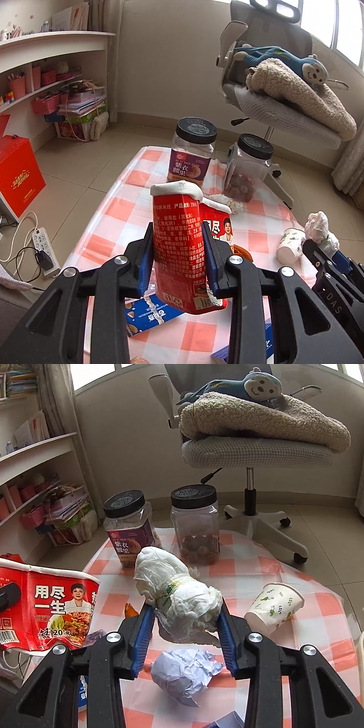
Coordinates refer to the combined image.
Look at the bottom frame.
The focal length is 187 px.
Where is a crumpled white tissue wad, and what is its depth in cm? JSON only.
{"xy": [179, 595], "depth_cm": 9.7}
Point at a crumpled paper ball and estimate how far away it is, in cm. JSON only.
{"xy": [185, 673], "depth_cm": 18.4}
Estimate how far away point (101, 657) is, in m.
0.062
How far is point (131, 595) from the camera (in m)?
0.381
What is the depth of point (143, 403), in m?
0.844
